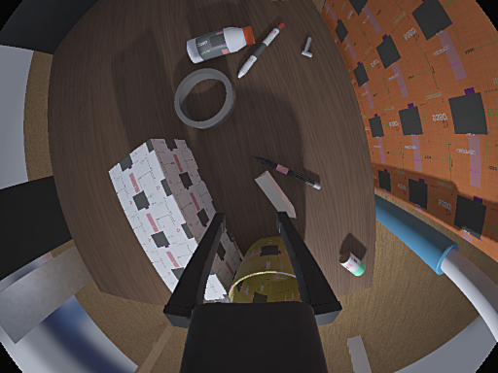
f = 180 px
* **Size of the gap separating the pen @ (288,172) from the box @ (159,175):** 9 cm
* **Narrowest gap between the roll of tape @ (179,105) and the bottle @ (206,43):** 2 cm
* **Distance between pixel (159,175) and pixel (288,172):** 17 cm
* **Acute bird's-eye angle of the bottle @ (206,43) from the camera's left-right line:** 10 deg
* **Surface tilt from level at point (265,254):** 87 deg
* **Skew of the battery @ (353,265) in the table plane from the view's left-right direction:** 38 deg
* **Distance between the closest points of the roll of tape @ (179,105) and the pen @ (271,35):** 1 cm
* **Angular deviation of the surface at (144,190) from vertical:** 90 deg
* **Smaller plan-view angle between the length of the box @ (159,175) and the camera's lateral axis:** 67 deg
